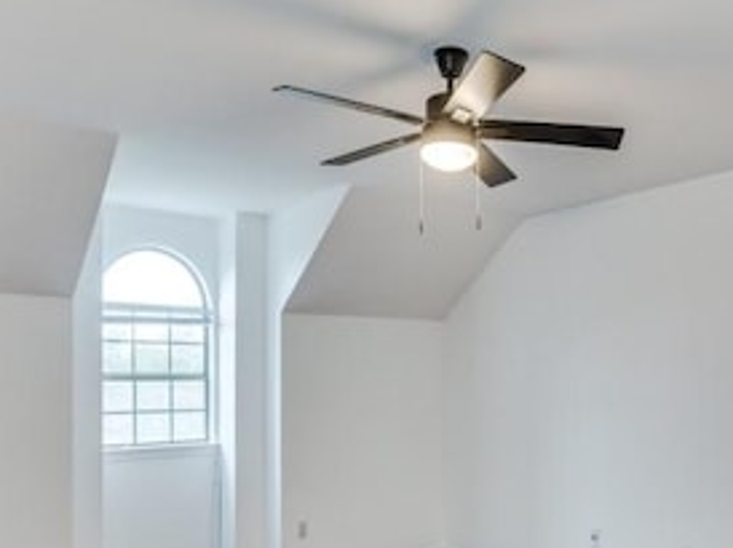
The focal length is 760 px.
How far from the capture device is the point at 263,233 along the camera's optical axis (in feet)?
17.9

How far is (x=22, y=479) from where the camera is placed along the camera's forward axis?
433cm

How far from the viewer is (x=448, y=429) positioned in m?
5.78

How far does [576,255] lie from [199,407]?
283 centimetres

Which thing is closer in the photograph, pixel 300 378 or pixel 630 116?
pixel 630 116

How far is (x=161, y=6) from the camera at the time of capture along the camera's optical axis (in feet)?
8.43

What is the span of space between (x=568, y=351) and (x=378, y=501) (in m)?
1.84

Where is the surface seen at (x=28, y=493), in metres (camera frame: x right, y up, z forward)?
(-1.77, -1.21, 4.33)

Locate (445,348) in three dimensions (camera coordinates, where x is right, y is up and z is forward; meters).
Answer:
(0.64, -0.60, 5.87)

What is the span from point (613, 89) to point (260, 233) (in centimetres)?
305

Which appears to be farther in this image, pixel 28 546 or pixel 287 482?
pixel 287 482

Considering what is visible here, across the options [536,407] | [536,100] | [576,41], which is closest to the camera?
[576,41]

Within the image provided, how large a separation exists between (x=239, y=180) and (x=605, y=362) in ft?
7.85

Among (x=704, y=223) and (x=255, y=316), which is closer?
(x=704, y=223)

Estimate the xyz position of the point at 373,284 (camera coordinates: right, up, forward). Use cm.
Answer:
(8, -10, 526)

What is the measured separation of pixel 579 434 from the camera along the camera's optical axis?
4.64 metres

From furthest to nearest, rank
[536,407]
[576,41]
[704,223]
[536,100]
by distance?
[536,407], [704,223], [536,100], [576,41]

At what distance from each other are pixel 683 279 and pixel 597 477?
135 centimetres

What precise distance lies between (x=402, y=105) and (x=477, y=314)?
8.54 feet

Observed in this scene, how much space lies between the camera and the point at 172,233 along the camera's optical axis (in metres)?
5.54

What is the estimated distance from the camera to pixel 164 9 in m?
2.59

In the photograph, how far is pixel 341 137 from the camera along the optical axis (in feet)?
12.3

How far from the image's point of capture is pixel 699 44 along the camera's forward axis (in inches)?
98.2
